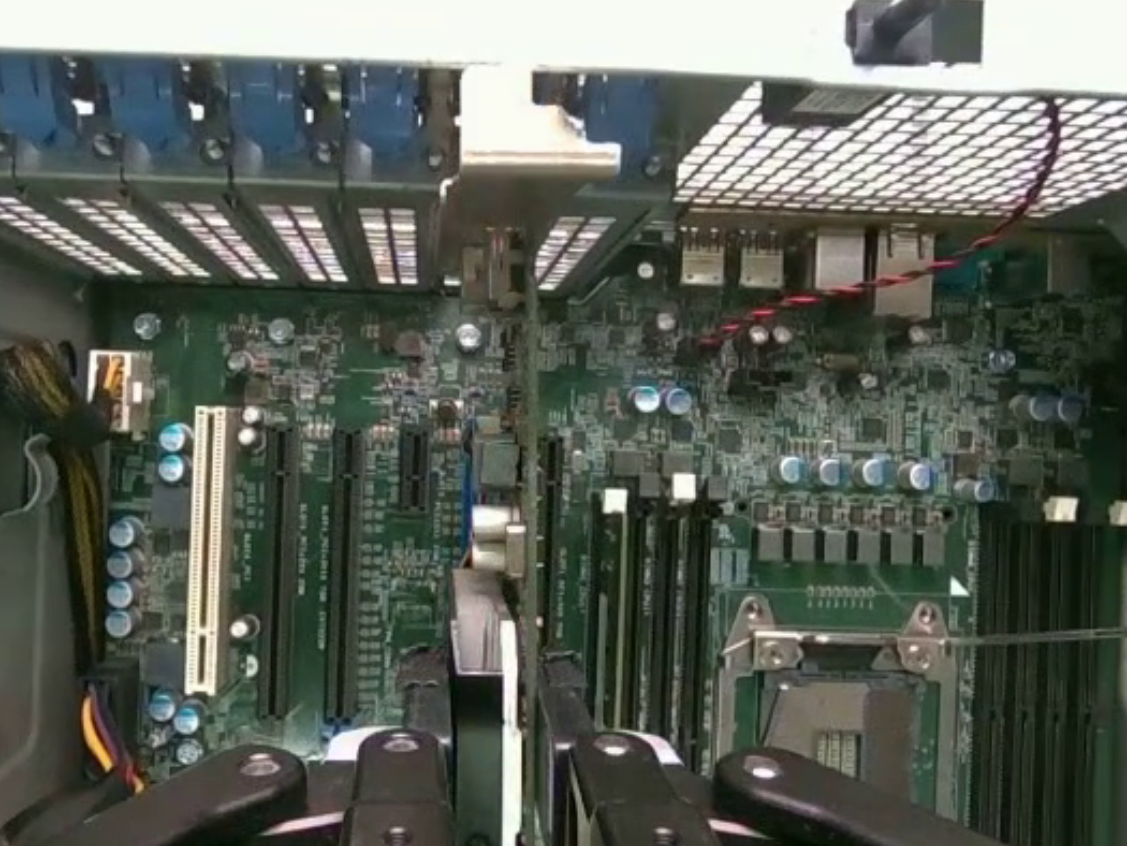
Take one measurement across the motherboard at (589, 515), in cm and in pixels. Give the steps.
Physical span: about 29.2 cm
Endpoints: (111, 488), (1041, 541)
Span in the image = sqrt((1041 - 111)^2 + (541 - 488)^2) = 932 px
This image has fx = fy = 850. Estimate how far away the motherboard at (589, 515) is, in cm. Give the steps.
Depth = focal length * physical span / span in the image = 850 * 29.2 / 932 = 26.6 cm
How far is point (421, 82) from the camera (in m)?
0.15
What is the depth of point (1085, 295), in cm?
26.8
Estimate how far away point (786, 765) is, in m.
0.10
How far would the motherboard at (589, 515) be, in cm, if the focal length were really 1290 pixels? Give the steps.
Depth = focal length * physical span / span in the image = 1290 * 29.2 / 932 = 40.4 cm
